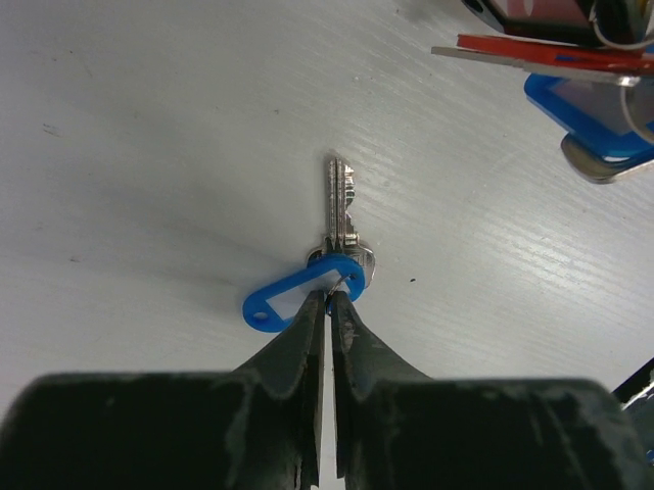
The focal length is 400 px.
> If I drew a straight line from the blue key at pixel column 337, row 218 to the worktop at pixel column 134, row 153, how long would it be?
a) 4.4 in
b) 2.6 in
b)
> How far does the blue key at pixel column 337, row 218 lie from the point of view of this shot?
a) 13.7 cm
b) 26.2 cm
a)
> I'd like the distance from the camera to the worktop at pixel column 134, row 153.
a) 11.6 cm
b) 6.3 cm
a)
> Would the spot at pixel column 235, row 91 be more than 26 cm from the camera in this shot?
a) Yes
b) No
b)
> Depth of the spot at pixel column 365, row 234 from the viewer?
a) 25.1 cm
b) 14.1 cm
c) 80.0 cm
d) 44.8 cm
b)
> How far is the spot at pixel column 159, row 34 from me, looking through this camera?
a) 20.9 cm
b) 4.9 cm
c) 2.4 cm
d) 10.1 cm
d)
